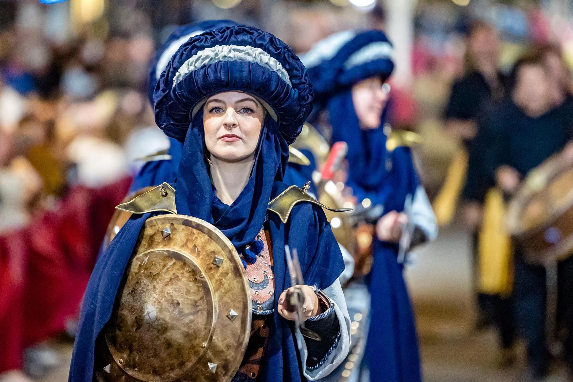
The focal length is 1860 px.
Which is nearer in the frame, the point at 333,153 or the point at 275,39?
the point at 275,39

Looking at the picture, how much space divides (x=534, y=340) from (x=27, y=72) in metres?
8.15

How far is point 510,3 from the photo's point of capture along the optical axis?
2994 centimetres

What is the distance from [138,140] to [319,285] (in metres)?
11.1

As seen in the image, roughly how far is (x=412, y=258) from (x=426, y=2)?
2669 centimetres

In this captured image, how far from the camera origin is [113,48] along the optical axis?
939 inches

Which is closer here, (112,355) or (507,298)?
(112,355)

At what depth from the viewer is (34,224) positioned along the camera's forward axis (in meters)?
13.6

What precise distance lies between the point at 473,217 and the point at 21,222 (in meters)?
4.68

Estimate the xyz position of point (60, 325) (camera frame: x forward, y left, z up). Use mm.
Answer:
(14231, 1721, -1029)

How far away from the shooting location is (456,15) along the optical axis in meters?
35.2

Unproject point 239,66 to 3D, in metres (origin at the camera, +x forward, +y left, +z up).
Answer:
(5.18, 0.13, 0.35)

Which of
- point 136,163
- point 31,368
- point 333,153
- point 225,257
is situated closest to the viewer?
point 225,257

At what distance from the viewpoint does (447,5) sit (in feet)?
118

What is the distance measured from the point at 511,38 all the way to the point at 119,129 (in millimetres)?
12379

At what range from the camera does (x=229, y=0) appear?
41207mm

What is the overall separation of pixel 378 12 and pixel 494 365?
66.5 feet

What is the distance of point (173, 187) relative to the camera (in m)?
5.47

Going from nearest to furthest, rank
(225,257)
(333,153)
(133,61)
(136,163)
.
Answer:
(225,257), (333,153), (136,163), (133,61)

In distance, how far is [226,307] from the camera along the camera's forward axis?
499 cm

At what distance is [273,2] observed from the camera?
39.2 meters

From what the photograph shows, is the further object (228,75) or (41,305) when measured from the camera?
(41,305)

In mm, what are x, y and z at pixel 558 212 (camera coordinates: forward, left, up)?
(12992, -1895, -148)
